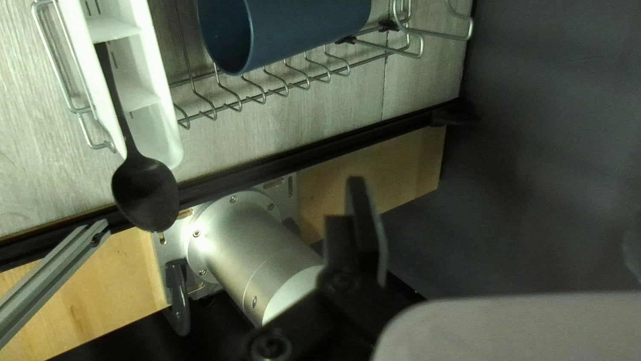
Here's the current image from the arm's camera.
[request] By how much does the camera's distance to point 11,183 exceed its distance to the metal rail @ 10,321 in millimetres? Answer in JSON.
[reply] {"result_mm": 59}
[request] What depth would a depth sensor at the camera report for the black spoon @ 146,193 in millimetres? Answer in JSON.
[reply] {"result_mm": 296}
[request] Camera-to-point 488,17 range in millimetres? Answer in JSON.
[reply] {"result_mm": 675}
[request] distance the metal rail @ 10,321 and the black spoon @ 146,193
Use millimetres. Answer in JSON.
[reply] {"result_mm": 157}
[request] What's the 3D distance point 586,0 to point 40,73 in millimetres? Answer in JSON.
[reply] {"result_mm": 602}
